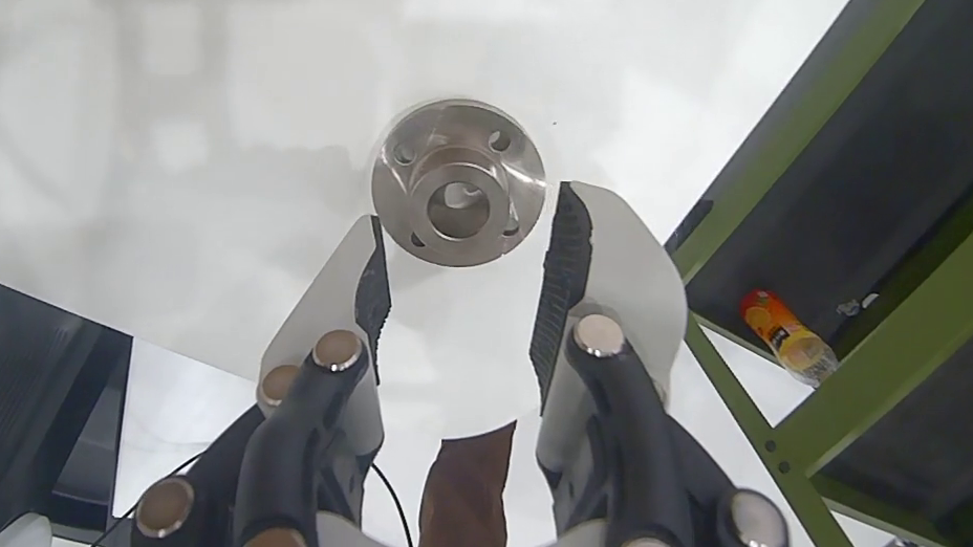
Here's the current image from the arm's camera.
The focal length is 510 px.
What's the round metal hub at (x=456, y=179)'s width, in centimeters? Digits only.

5.4

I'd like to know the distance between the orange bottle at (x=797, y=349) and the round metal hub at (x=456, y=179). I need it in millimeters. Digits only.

737

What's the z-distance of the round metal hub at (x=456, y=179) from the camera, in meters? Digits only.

0.149

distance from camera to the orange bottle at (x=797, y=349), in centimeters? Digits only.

68.7

